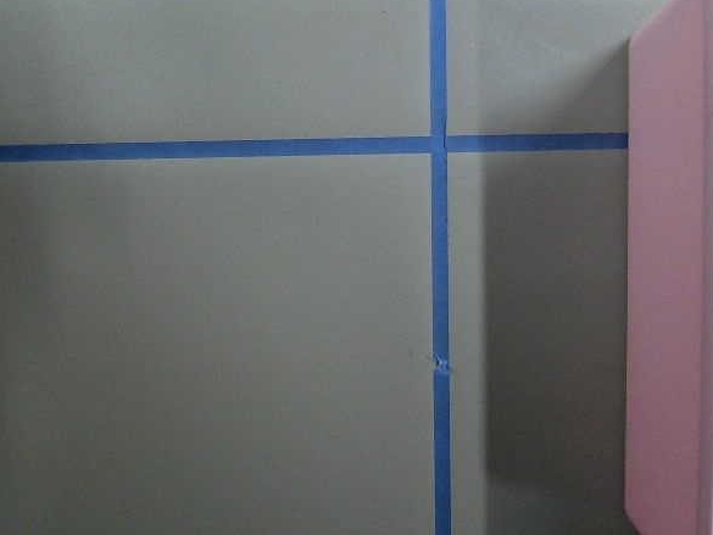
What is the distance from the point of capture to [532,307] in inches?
13.74

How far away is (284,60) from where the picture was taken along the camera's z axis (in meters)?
0.340

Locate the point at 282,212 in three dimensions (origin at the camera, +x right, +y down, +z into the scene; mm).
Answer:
(-45, -33, 345)

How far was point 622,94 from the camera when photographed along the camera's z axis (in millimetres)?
341

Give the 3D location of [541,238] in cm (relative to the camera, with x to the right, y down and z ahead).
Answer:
(11.3, -1.8, 34.6)

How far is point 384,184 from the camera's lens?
344mm

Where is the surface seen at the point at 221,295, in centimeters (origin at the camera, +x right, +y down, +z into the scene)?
(-8.3, 1.7, 34.9)

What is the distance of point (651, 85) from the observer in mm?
306

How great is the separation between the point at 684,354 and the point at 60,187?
14.03 inches

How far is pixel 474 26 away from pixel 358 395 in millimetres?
234

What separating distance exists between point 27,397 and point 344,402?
198 mm

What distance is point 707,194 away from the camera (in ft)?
0.817

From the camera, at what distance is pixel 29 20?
338 millimetres

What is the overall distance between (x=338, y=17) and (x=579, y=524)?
0.346 metres

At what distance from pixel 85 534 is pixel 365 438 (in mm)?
188

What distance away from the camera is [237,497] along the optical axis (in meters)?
0.356

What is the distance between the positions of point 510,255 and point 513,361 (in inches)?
2.58

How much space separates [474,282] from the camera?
0.348m
